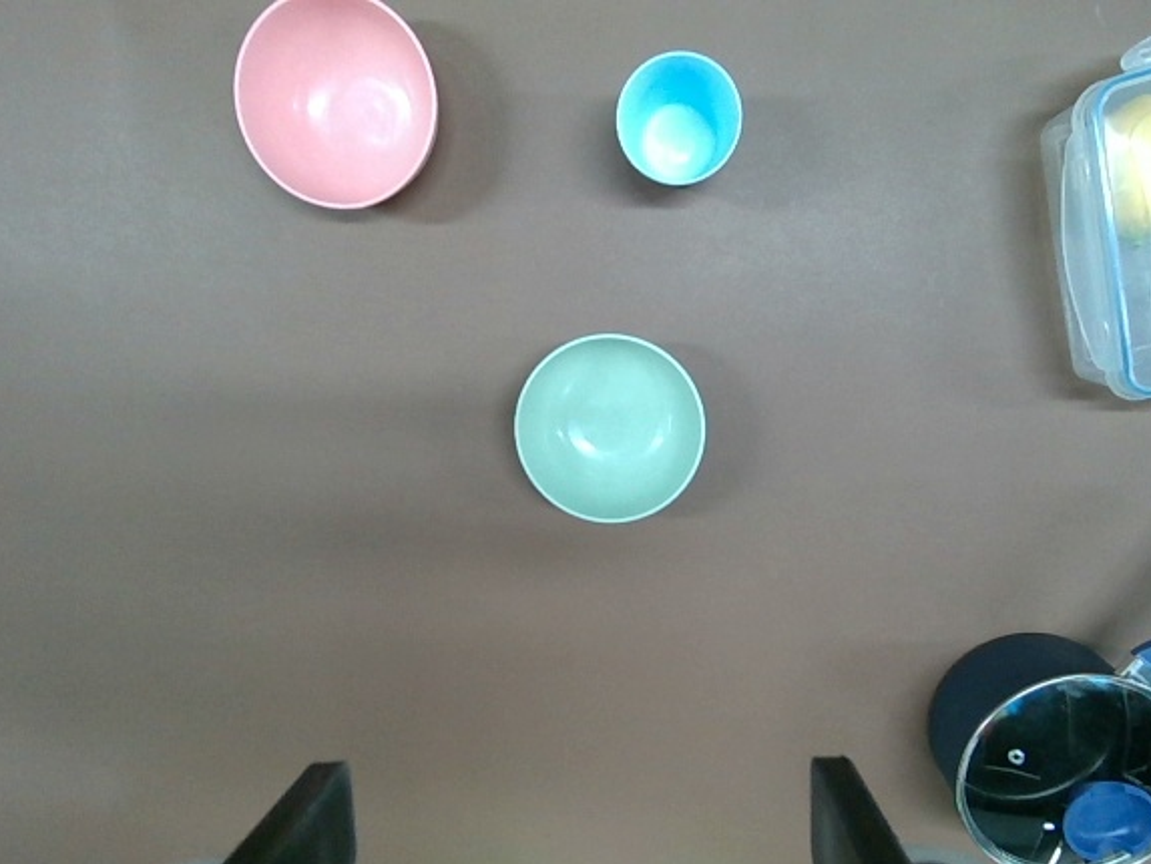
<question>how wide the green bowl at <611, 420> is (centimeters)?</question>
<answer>About 13.8cm across.</answer>
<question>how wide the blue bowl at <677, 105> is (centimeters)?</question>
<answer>About 8.3cm across.</answer>
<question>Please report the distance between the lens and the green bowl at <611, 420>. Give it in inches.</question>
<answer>Maybe 23.3in.</answer>
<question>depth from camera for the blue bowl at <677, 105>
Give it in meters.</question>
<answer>0.540m from the camera.</answer>
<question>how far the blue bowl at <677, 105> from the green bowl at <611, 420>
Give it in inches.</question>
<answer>Around 8.9in.</answer>
